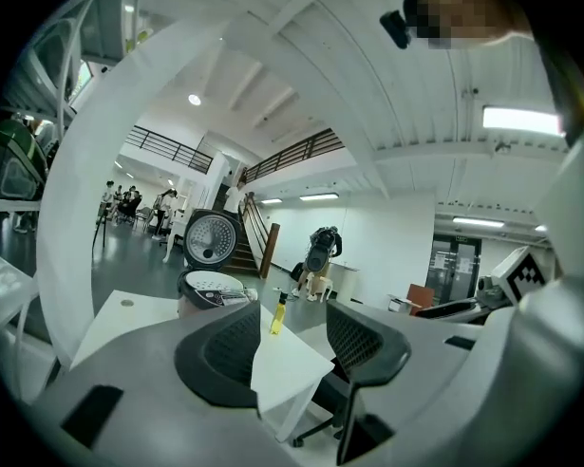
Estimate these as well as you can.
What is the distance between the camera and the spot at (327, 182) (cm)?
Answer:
322 centimeters
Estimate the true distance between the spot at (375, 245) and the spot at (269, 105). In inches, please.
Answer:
222 inches
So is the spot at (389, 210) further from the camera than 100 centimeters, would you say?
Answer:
Yes
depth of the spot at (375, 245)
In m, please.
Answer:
2.74 meters
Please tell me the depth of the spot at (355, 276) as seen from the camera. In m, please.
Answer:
2.61 meters
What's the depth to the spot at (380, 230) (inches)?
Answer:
108 inches
